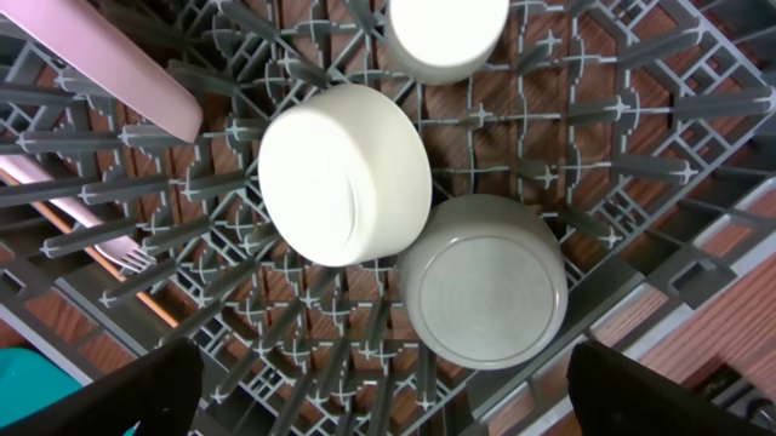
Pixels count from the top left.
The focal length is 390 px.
[request] Lateral offset, tool tip to the cup at (x=483, y=288) (inches)? Tell me briefly.
[reply] Maybe 2.3 inches to the right.
[request] Checking: how far is the cup at (x=483, y=288) from my camera right now (inches)? Answer in a sentence.
[reply] I'd say 9.5 inches.
